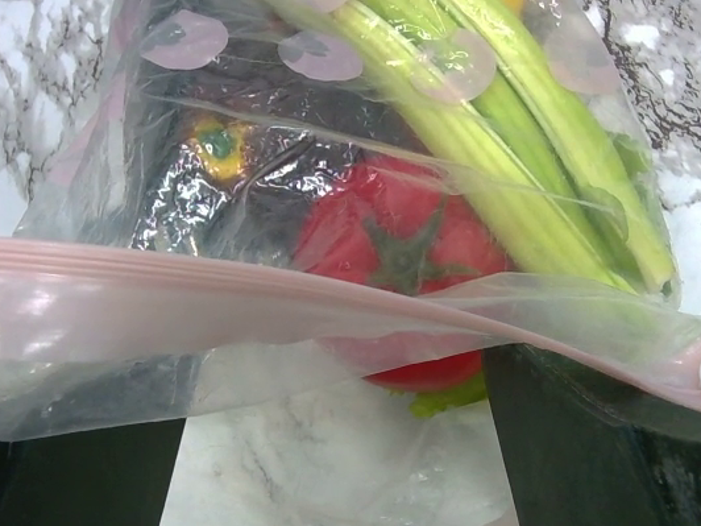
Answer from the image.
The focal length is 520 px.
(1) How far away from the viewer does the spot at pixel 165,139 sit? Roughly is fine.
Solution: 7 in
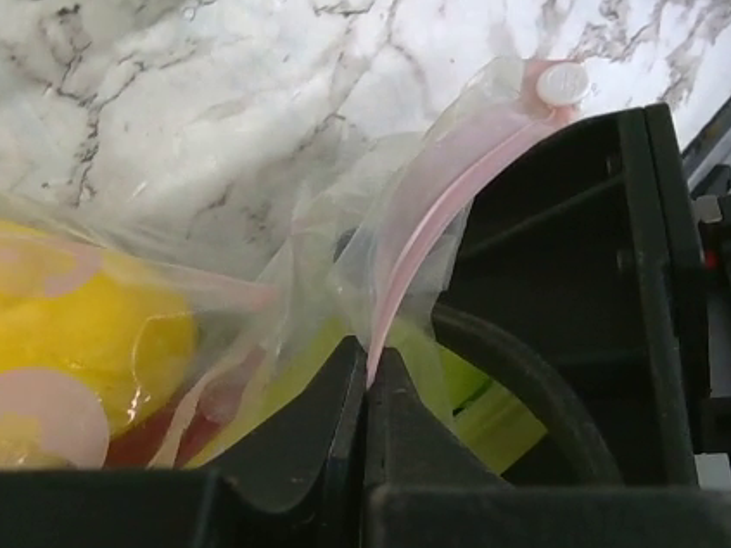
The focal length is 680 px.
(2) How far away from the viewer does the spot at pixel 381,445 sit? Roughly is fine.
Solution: 3 in
